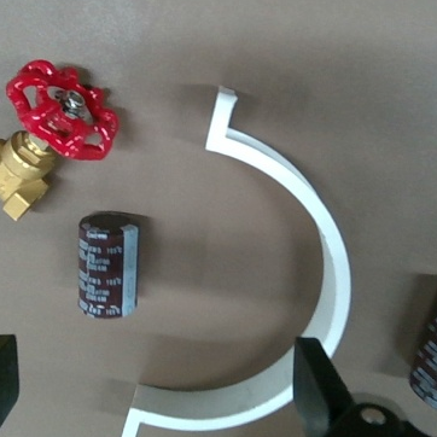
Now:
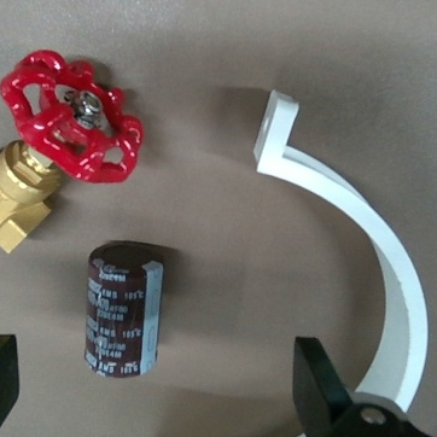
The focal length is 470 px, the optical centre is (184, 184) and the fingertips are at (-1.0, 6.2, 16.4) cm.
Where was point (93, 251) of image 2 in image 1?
[83, 218]
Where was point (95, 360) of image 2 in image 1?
[86, 305]
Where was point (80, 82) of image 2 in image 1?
[67, 84]
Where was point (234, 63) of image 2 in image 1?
[190, 65]
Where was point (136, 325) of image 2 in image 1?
[117, 275]
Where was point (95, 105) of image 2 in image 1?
[79, 101]
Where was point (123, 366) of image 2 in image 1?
[108, 308]
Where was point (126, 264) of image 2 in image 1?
[107, 226]
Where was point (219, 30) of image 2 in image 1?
[177, 40]
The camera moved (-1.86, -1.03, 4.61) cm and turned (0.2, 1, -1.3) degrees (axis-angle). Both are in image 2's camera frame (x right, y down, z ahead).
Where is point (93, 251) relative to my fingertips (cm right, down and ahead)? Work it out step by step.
Same point in image 1: (83, 218)
Lens distortion: small
Without the rotation = (83, 218) rotated by (-0.2, -1, 1.3) degrees = (74, 217)
Shift in y = 217 - 251 = -34 px
Pixels from centre = 217 - 184 = 33 px
Depth = (focal length × move down - pixels from centre × move ahead) / shift = (470 × (-1.03) - 33 × 4.61) / (-34) = (-484.1 - 152.13) / (-34) = -636.23 / (-34) = 18.7 cm
Right of the camera = (x - centre x) × depth / focal length = (93 - 184) × 18.7 / 470 = -3.6 cm
Down from the camera = (y - centre y) × depth / focal length = (251 - 184) × 18.7 / 470 = 2.7 cm
From the fingertips = (right, down, depth) - fingertips = (-3.6, 2.7, 18.7) - (-1.0, 6.2, 16.4) = (-2.6, -3.5, 2.3) cm
Between the fingers? no
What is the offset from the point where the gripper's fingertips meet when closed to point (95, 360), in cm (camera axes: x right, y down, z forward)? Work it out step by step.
Same point in image 1: (86, 305)
Lens distortion: small
Without the rotation = (86, 305) rotated by (-0.2, -1, 1.3) degrees = (75, 305)
Shift in y = 305 - 360 = -55 px
Pixels from centre = 305 - 184 = 121 px
Depth = (focal length × move down - pixels from centre × move ahead) / shift = (470 × (-1.03) - 121 × 4.61) / (-55) = (-484.1 - 557.81) / (-55) = -1041.91 / (-55) = 18.9 cm
Right of the camera = (x - centre x) × depth / focal length = (95 - 184) × 18.9 / 470 = -3.6 cm
Down from the camera = (y - centre y) × depth / focal length = (360 - 184) × 18.9 / 470 = 7.1 cm
From the fingertips = (right, down, depth) - fingertips = (-3.6, 7.1, 18.9) - (-1.0, 6.2, 16.4) = (-2.6, 0.9, 2.5) cm
Between the fingers? no
